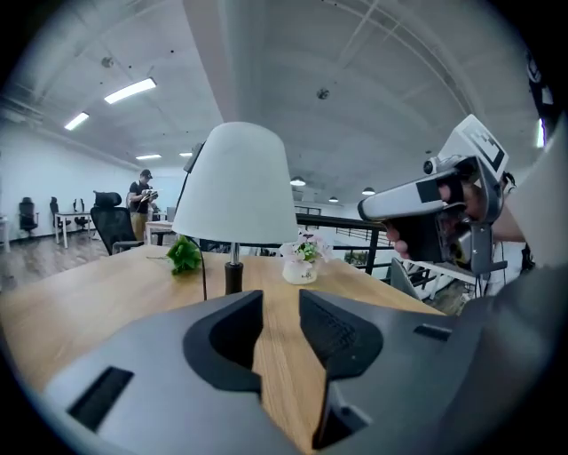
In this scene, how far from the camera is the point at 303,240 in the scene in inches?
17.42

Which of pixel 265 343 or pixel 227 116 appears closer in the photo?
pixel 265 343

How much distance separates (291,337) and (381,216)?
276 mm

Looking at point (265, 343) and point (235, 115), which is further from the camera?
point (235, 115)

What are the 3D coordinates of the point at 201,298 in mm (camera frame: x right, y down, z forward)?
(-231, 201, 313)

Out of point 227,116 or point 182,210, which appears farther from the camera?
point 227,116

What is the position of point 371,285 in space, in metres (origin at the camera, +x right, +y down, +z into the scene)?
(0.352, 0.239, 0.456)

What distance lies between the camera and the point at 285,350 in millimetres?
194

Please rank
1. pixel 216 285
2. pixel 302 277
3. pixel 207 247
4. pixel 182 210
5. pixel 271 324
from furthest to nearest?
pixel 207 247 > pixel 302 277 > pixel 216 285 > pixel 271 324 > pixel 182 210

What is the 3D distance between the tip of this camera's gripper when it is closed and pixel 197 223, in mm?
128

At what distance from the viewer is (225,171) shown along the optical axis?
156mm

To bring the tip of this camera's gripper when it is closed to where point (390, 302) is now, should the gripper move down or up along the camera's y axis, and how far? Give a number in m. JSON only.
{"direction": "down", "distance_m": 0.195}

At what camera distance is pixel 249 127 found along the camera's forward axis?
165 mm

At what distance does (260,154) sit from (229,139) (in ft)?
0.161

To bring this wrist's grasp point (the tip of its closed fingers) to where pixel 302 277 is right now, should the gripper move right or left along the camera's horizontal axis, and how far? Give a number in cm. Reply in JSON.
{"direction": "right", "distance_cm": 5.8}

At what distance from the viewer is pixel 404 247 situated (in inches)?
4.95

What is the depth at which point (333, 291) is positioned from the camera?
426 mm

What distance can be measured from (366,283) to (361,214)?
0.505 metres

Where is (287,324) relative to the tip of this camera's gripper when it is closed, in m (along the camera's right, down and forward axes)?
(0.002, 0.172, 0.156)

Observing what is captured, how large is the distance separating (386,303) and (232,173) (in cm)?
53.1

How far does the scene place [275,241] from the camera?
0.544 ft

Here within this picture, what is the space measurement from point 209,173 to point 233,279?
0.188m

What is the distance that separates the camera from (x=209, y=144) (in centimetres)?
16.5

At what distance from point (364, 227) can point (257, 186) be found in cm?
114.4

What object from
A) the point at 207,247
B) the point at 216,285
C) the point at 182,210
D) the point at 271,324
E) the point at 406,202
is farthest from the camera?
the point at 207,247

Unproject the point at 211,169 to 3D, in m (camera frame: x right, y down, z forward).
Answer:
(-0.094, -0.074, 0.155)

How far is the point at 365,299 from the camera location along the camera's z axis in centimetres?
36.4
